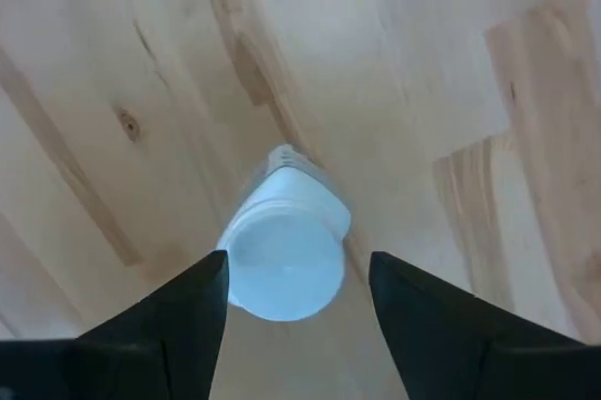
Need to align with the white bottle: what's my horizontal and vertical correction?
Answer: 0.4 cm to the left, 1.1 cm up
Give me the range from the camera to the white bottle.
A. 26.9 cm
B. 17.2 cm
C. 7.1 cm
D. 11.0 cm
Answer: D
